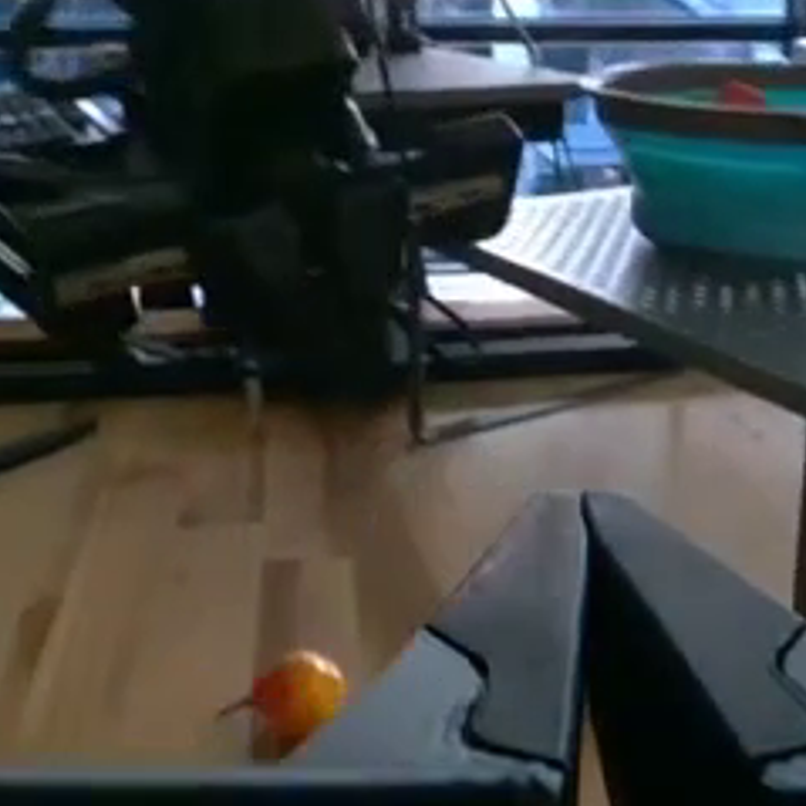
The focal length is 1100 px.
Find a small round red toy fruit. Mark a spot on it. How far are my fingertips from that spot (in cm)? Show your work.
Where the fingertips would meet: pixel (597, 527), depth ~ 10.9 cm
Small round red toy fruit: pixel (301, 693), depth ~ 40.5 cm
Forward = object depth - fingertip depth = 40.5 - 10.9 = 29.6 cm
Right of the fingertips ~ -8.1 cm
Down from the fingertips ~ 11.2 cm
Straight-line distance = sqrt(forward**2 + right**2 + down**2) = sqrt(29.6**2 + (-8.1)**2 + 11.2**2) = 32.7 cm
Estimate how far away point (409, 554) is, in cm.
53.8
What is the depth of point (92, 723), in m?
0.415
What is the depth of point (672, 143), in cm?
48.6
